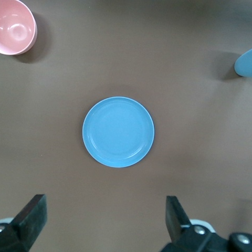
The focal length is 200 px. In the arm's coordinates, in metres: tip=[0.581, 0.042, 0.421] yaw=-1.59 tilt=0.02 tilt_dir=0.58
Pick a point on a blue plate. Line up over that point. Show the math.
Blue plate: pixel (117, 132)
Spot straight below the gripper: (118, 133)
Gap right in the image ≈ -0.001 m
Gap up in the image ≈ 0.004 m
Image right, in the arm's axes = (cos(yaw), sin(yaw)) = (cos(-1.59), sin(-1.59)) = (-0.019, -1.000)
Image up, in the arm's axes = (-sin(yaw), cos(yaw)) = (1.000, -0.019)
Move = gap right × image right + gap up × image up = -0.001 × (-0.019, -1.000) + 0.004 × (1.000, -0.019) = (0.004, 0.001) m
New position = tip + move = (0.581, 0.042) + (0.004, 0.001) = (0.585, 0.043) m
Distance to move = √(0.004² + 0.001²) = 0.004 m
Already lined up (within 0.02 m)? 0.004 < 0.02, so yes
